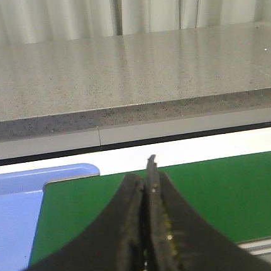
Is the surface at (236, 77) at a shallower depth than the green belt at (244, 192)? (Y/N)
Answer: N
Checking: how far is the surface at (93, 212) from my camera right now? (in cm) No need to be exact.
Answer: 39 centimeters
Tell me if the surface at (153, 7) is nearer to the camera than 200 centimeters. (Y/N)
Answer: Y
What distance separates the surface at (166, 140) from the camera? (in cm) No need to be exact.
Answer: 65 centimeters
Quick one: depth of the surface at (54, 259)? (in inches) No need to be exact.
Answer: 3 inches
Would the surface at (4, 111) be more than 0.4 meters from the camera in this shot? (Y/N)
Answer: Y
